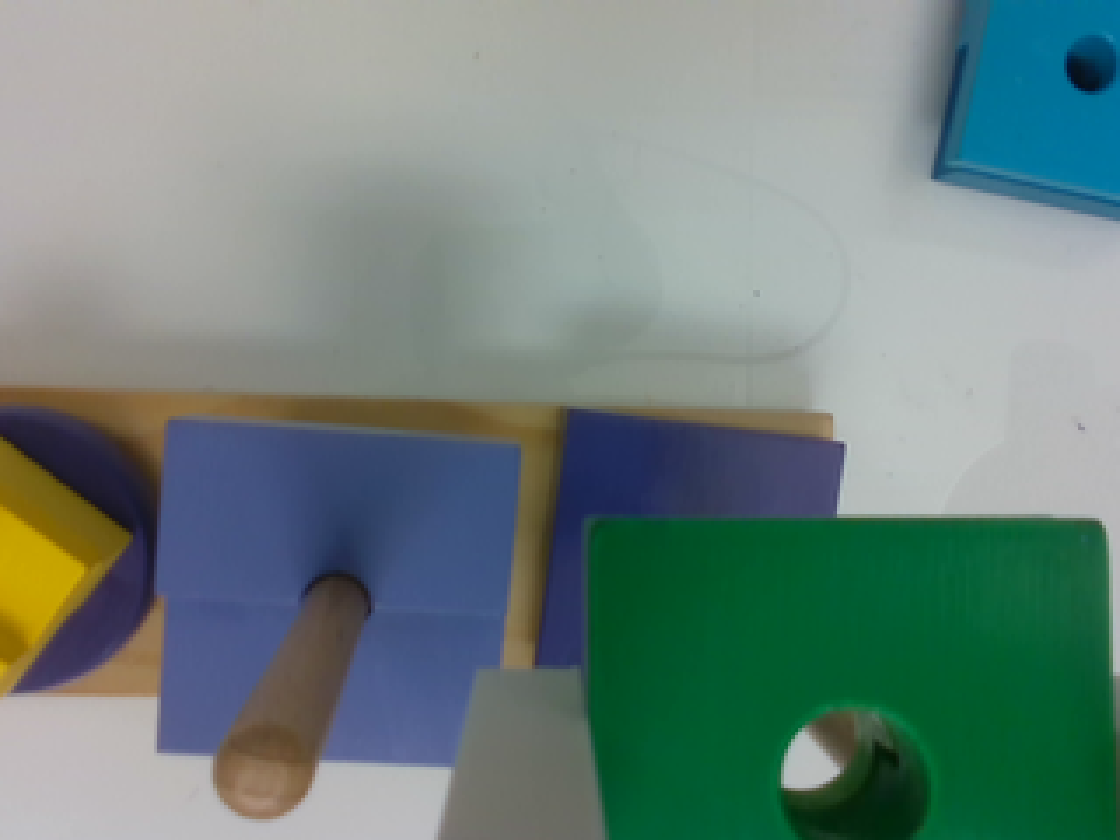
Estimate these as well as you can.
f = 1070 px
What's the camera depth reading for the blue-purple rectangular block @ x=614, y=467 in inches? ~11.7 in
